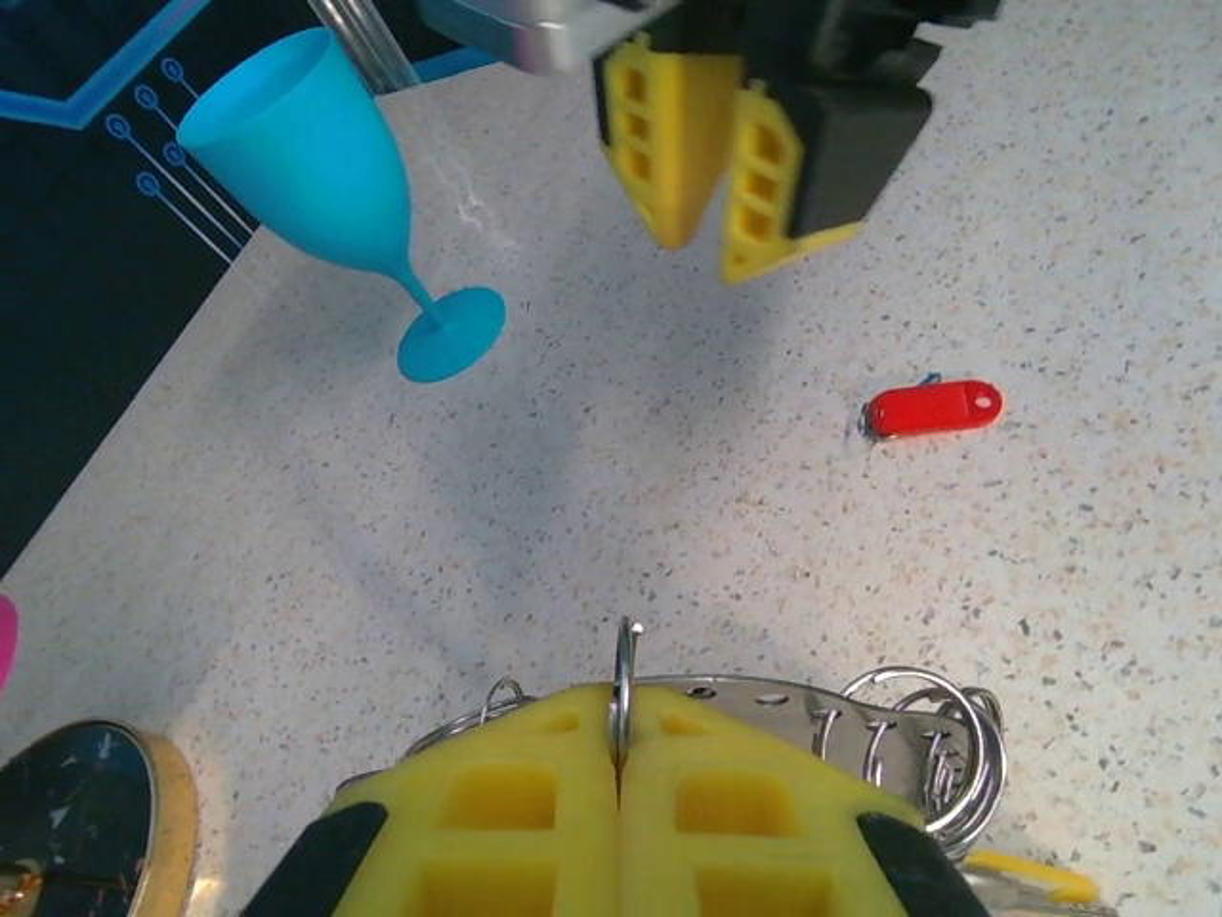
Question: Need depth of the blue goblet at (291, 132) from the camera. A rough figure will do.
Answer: It's 31 centimeters away.

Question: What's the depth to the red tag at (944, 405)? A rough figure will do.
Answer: The camera is 29 centimeters from the red tag at (944, 405).

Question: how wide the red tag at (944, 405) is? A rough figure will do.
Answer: 2 centimeters

